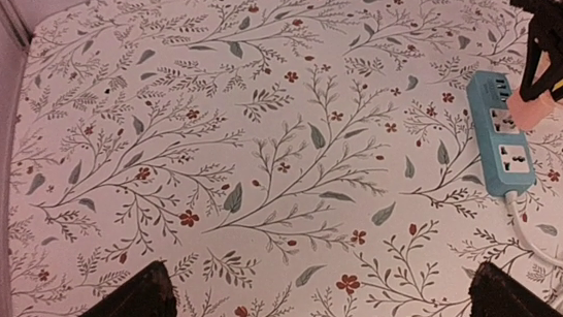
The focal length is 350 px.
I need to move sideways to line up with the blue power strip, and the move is 19.6 cm to the right.
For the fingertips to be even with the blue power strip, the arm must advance 22.2 cm.
